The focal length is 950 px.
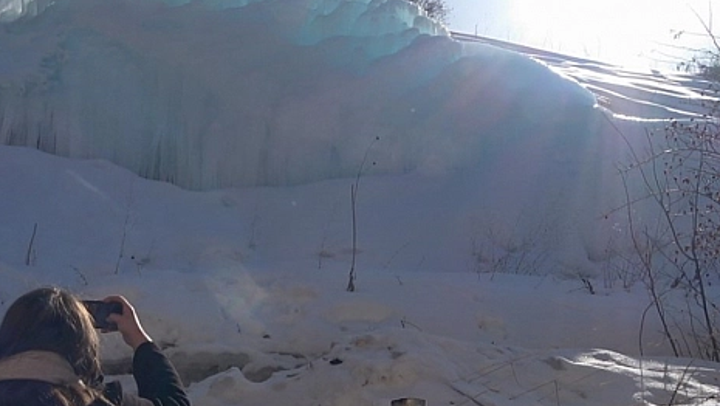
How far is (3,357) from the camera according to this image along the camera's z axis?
2050 millimetres

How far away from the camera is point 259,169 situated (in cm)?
775

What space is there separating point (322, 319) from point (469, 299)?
84cm

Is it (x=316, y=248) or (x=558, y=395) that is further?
(x=316, y=248)

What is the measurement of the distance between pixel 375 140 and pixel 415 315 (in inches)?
121

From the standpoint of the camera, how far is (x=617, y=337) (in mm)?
4861

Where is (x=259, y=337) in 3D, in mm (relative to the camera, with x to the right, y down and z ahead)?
(-484, 643, 4583)

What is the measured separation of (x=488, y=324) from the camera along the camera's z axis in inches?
193

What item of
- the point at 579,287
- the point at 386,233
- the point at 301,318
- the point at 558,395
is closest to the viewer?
the point at 558,395

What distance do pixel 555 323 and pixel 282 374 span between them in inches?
61.6

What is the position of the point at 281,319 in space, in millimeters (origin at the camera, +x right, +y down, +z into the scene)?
(-398, 588, 4799)

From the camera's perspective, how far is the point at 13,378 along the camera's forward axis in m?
1.94

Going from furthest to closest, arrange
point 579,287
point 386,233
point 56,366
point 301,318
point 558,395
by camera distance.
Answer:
1. point 386,233
2. point 579,287
3. point 301,318
4. point 558,395
5. point 56,366

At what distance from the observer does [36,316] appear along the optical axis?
2.09 meters

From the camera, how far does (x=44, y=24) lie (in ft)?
27.4

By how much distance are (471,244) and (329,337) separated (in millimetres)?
2441

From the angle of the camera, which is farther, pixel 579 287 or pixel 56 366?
pixel 579 287

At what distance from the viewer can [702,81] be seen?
13.6 meters

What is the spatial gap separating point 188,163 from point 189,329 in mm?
3365

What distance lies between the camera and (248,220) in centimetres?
700

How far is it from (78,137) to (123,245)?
1897 mm

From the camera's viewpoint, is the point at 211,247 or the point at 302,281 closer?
the point at 302,281

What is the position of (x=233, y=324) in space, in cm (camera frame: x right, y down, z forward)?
(-62, 59, 465)
